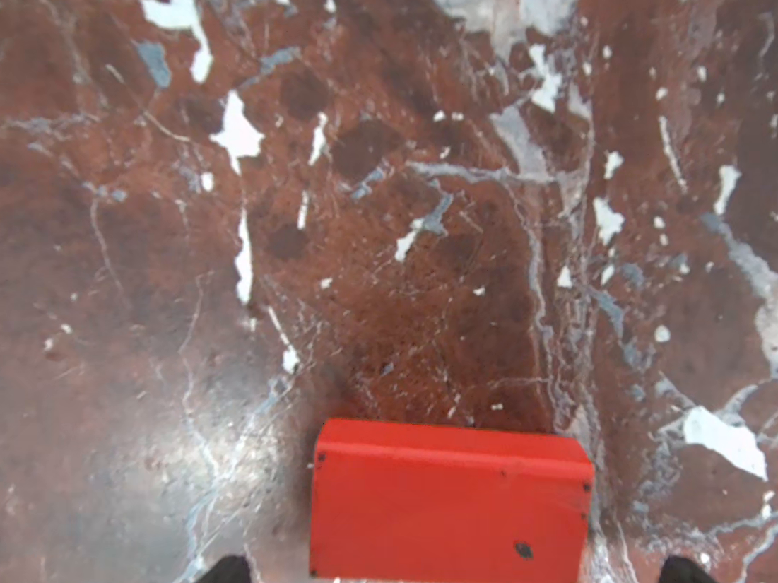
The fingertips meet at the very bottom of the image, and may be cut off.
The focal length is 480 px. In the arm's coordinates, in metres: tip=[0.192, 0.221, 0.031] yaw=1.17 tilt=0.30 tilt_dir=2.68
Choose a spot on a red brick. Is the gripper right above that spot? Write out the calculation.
Red brick: pixel (450, 507)
Where the gripper would land: (442, 546)
Gap right in the picture ≈ 0.002 m
Gap up in the picture ≈ 0.008 m
Picture right, in the arm's axes = (cos(yaw), sin(yaw)) = (cos(1.17), sin(1.17)) = (0.390, 0.921)
Picture up, in the arm's axes = (-sin(yaw), cos(yaw)) = (-0.921, 0.390)
Move = gap right · picture right + gap up · picture up = 0.002 · (0.390, 0.921) + 0.008 · (-0.921, 0.390) = (-0.007, 0.005) m
New position = tip + move = (0.192, 0.221) + (-0.007, 0.005) = (0.185, 0.226) m
Distance to move = √((-0.007)² + 0.005²) = 0.009 m
Lined up (within 0.02 m)? 0.009 < 0.02, so yes
